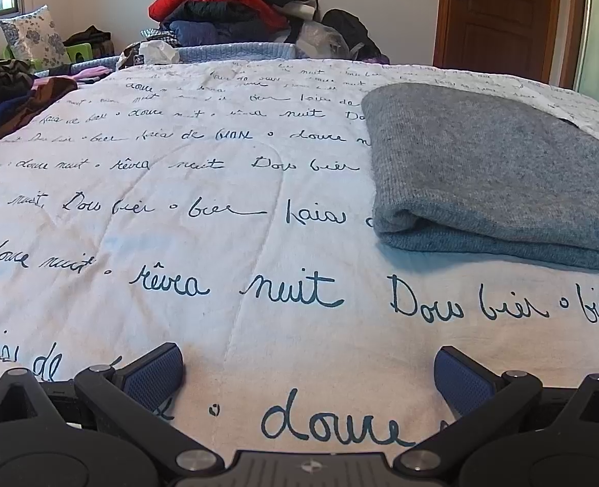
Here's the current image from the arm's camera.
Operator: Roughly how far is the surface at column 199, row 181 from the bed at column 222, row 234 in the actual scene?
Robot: 0.074 metres
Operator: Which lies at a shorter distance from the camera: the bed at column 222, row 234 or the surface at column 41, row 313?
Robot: the surface at column 41, row 313
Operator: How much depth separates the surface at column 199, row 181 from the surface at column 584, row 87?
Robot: 0.888 metres
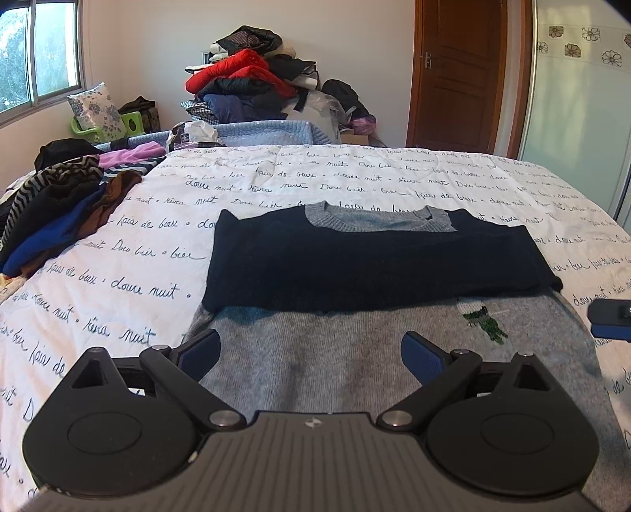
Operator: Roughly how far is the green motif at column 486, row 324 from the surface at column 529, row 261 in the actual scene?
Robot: 0.137 metres
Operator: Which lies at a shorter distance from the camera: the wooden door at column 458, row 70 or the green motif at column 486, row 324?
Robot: the green motif
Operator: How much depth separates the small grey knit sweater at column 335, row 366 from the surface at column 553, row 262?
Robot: 0.101 metres
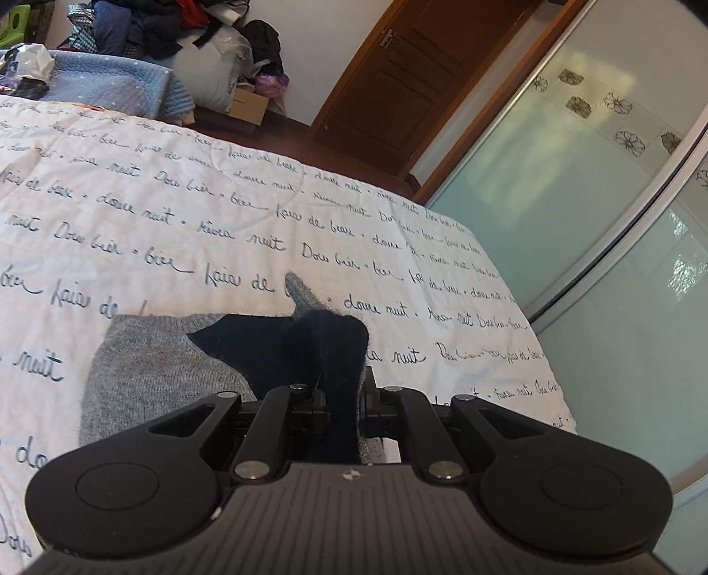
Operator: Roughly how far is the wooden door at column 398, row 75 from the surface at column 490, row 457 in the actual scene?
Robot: 2.472 metres
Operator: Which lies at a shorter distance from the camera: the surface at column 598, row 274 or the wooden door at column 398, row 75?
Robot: the surface at column 598, row 274
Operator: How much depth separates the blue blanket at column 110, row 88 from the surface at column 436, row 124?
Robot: 1.857 metres
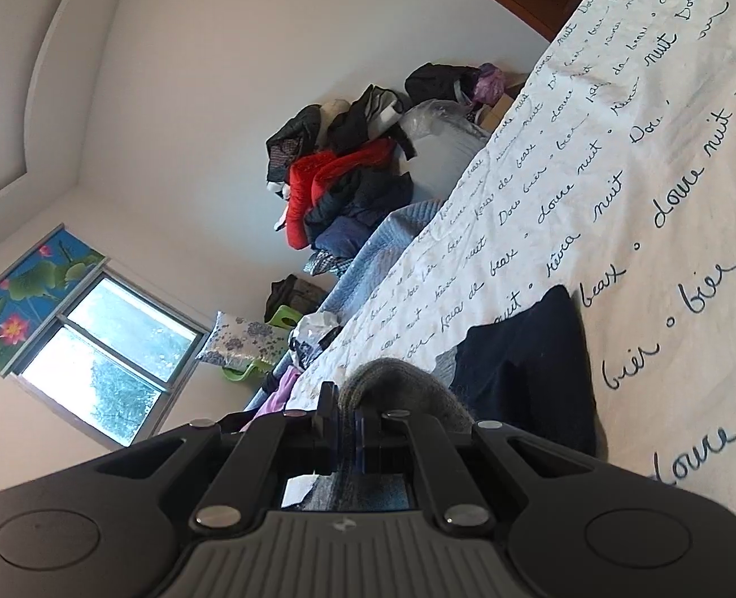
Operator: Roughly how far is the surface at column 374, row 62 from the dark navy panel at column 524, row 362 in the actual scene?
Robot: 2.293 metres
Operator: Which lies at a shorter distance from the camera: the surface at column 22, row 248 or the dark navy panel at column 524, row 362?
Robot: the dark navy panel at column 524, row 362
